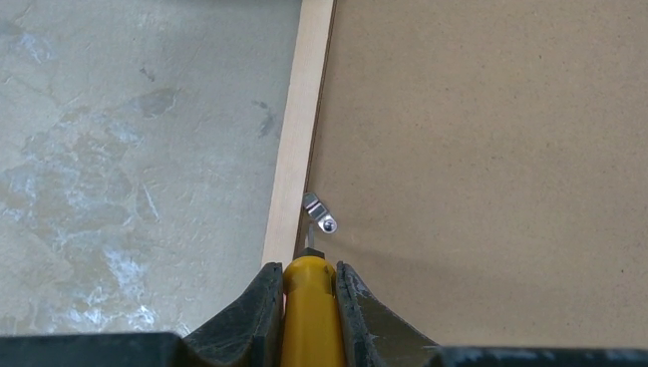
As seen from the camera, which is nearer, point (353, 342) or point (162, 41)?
point (353, 342)

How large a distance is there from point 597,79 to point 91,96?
10.04 inches

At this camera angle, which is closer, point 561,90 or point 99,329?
point 561,90

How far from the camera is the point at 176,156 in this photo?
0.227 meters

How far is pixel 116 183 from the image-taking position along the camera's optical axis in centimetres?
22.9

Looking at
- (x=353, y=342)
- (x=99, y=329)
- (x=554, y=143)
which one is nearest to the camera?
(x=353, y=342)

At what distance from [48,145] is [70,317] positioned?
9.5 centimetres

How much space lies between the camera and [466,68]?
0.683 ft

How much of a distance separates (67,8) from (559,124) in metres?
0.262

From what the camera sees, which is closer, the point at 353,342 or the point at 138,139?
the point at 353,342

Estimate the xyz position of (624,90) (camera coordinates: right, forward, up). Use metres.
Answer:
(0.139, 0.201, 0.043)

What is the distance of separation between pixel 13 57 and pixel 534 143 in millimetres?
278

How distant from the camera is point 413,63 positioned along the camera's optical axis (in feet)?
0.691

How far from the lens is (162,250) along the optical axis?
0.740 ft

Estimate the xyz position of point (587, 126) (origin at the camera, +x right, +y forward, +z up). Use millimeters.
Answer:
(122, 202, 26)

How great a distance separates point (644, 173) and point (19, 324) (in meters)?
0.327

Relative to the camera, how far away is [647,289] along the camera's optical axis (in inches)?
7.72

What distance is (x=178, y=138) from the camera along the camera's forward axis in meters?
0.228

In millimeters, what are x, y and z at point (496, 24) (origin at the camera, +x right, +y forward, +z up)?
(82, 208, 75)

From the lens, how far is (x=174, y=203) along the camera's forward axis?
226mm

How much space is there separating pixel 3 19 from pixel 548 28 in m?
0.287

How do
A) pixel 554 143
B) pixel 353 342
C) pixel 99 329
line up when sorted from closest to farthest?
1. pixel 353 342
2. pixel 554 143
3. pixel 99 329

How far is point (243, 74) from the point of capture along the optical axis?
0.226 m
